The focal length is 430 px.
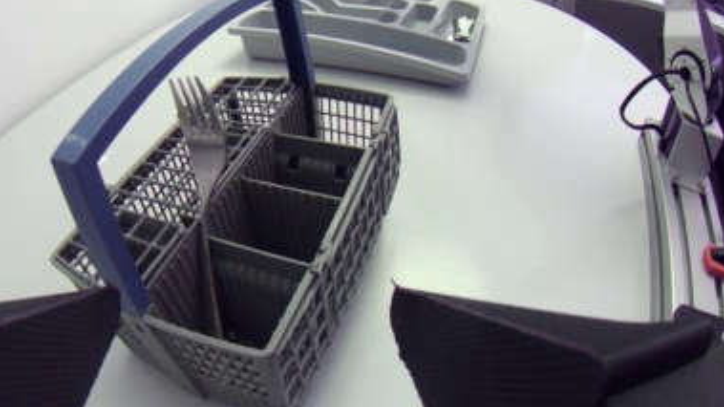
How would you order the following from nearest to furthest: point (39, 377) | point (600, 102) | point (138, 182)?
point (39, 377), point (138, 182), point (600, 102)

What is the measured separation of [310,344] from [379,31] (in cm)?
49.9

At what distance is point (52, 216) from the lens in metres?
0.387

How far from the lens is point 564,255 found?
0.359 metres

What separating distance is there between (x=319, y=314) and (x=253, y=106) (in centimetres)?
17.1

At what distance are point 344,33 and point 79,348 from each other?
618mm

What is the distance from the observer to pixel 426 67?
1.731 feet

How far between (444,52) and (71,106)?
1.894 feet

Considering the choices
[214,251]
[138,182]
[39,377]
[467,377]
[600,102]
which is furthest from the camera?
[600,102]

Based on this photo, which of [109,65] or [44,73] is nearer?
[44,73]

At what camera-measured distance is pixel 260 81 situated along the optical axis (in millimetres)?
339

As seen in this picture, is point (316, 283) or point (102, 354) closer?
point (102, 354)

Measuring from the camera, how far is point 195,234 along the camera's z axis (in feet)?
0.740

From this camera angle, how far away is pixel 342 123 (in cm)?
36.2

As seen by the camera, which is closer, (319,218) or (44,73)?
(319,218)

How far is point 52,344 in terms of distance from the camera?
0.200 feet

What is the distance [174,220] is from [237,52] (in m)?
0.506

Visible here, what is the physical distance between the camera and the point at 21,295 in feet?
1.024

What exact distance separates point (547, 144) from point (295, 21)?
32.6cm

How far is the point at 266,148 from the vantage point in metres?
0.290

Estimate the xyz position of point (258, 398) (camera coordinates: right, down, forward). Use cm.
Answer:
(-5.5, 11.4, 22.9)

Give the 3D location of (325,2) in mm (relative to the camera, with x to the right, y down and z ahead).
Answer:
(-52, -362, 726)

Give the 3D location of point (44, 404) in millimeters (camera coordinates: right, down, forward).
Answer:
(-55, 38, 57)
